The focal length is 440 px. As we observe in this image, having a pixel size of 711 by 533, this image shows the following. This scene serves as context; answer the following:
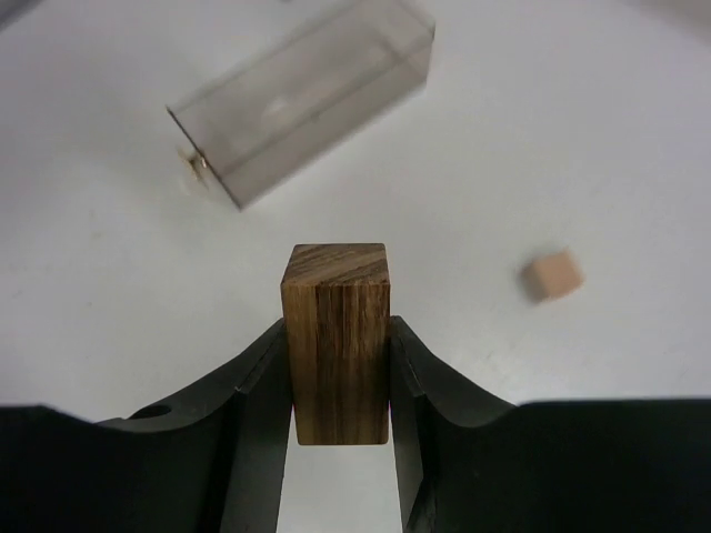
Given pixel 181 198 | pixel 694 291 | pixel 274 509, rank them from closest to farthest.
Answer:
pixel 274 509, pixel 694 291, pixel 181 198

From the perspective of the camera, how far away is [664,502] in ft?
0.097

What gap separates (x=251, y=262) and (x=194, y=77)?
0.210m

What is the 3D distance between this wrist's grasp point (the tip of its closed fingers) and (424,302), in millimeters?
211

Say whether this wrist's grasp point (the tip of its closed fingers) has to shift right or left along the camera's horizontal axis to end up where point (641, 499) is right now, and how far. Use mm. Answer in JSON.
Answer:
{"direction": "right", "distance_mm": 25}

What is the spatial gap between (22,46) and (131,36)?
0.119m

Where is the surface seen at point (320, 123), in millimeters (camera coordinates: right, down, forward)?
(-33, -131, 394)

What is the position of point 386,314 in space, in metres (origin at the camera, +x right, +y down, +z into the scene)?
(0.008, 0.012, 0.117)

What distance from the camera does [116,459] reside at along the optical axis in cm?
4.6

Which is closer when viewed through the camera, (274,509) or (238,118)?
(274,509)

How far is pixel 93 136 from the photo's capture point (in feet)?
1.386

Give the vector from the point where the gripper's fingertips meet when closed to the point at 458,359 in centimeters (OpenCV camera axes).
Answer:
(8.2, 5.0, 18.8)

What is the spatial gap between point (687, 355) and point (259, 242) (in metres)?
0.347

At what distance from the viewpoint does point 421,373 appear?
0.093 meters

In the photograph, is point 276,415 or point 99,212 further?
point 99,212

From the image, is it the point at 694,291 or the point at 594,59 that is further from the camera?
the point at 594,59

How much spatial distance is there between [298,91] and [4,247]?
30.4 centimetres

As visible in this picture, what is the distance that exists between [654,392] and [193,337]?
356mm

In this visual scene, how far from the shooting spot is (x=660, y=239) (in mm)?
354

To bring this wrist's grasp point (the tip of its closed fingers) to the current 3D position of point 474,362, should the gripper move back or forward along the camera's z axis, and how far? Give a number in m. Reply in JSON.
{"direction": "forward", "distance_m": 0.186}

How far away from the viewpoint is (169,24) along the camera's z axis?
457 mm

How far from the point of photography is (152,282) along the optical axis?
0.373 m

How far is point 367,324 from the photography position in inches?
4.61

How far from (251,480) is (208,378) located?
2.2 centimetres

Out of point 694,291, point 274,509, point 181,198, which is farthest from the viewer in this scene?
point 181,198

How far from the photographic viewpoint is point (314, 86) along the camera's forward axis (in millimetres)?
421

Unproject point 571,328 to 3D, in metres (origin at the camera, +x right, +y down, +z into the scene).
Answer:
(0.166, 0.045, 0.338)
